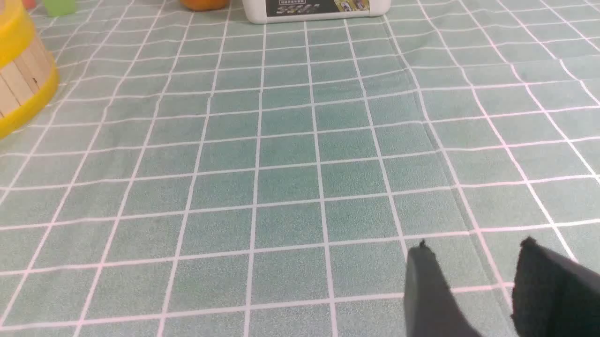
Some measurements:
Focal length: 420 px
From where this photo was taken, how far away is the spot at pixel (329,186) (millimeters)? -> 270 millimeters
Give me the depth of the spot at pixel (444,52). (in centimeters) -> 39.0 centimeters
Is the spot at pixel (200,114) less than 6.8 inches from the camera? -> nope
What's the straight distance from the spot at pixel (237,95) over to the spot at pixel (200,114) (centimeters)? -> 3.7 centimeters
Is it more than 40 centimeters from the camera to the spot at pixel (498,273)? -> nope
